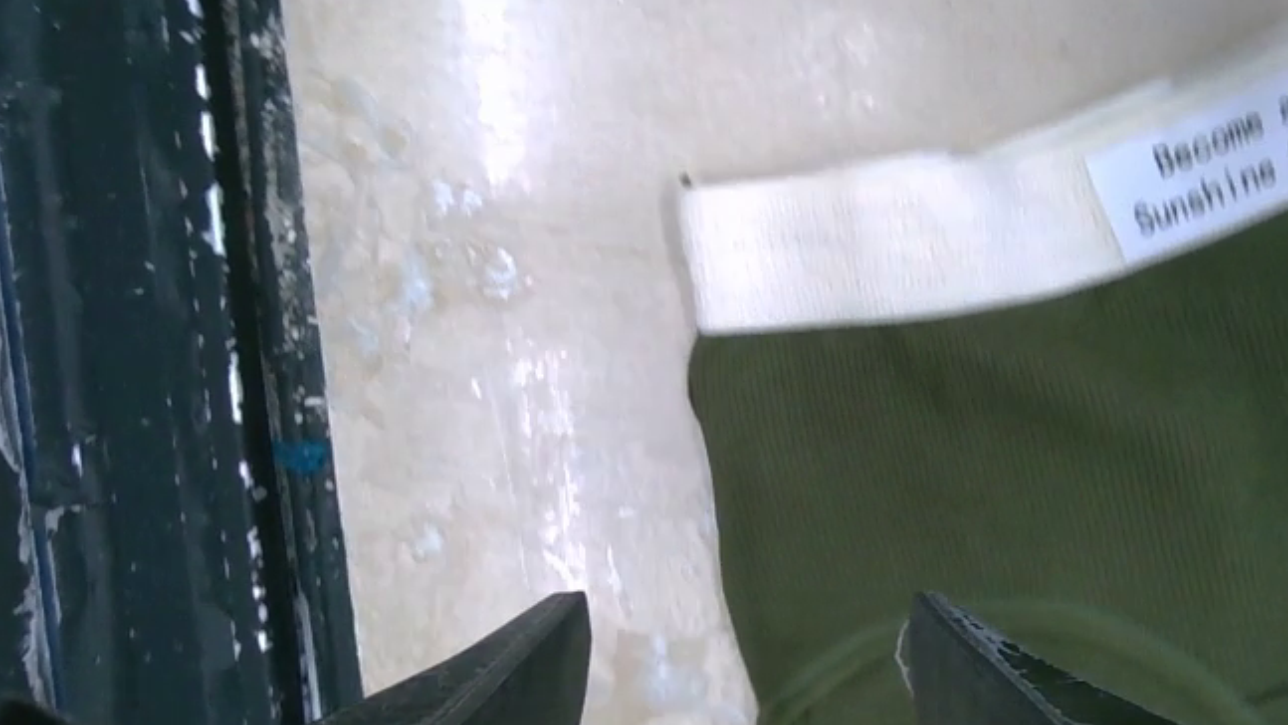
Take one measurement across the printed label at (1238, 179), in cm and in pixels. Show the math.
Physical span ≈ 3.0 cm
Endpoints: (1209, 110), (1255, 218)
Span in the image = √((1255 - 1209)² + (218 - 110)²) = 117 px
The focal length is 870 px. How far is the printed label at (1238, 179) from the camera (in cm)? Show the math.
Depth = focal length · physical span / span in the image = 870 · 3.0 / 117 = 22.3 cm
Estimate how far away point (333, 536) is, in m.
0.24
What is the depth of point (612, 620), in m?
0.23
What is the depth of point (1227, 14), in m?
0.22
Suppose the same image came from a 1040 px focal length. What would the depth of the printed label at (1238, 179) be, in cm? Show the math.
Depth = focal length · physical span / span in the image = 1040 · 3.0 / 117 = 26.7 cm
